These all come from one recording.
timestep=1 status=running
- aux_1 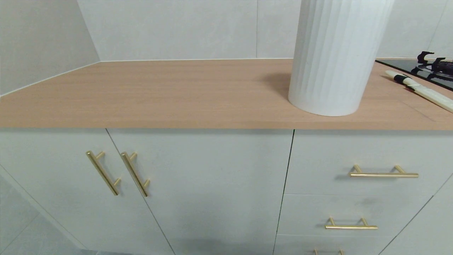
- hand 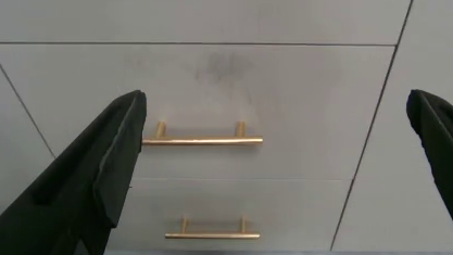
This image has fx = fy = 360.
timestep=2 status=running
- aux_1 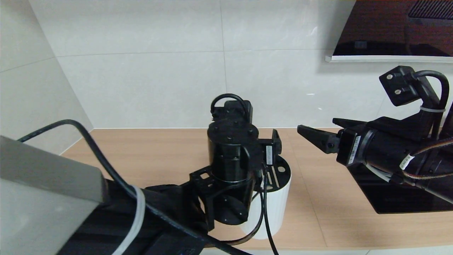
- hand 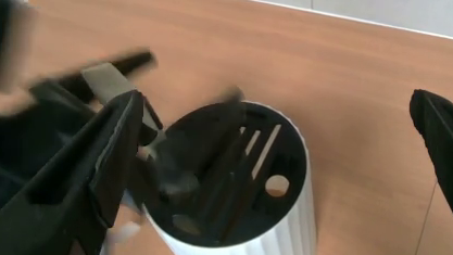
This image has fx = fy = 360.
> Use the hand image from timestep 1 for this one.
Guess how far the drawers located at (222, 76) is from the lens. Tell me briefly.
Approximately 38.4cm.
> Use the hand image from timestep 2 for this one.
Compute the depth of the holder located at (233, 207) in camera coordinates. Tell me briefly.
Maybe 28.6cm.
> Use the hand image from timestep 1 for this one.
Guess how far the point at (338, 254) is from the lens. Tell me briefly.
About 71.8cm.
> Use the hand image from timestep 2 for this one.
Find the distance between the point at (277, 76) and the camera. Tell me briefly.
About 63.9cm from the camera.
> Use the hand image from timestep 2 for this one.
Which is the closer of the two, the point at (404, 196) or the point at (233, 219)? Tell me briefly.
The point at (233, 219), I think.
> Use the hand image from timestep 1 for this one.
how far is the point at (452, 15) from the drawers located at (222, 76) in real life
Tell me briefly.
Close to 23.5cm.
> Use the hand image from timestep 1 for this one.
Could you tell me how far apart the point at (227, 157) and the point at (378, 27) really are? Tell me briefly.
roughly 26.1cm
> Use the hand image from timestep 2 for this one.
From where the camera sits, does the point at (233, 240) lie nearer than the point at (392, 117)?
Yes.
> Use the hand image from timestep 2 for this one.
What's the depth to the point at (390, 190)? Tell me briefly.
Around 45.8cm.
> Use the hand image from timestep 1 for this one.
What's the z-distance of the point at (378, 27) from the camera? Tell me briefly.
Around 32.7cm.
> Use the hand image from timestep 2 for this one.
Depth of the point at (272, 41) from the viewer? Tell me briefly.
About 70.6cm from the camera.
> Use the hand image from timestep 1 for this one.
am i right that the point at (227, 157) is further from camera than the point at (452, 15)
Yes.
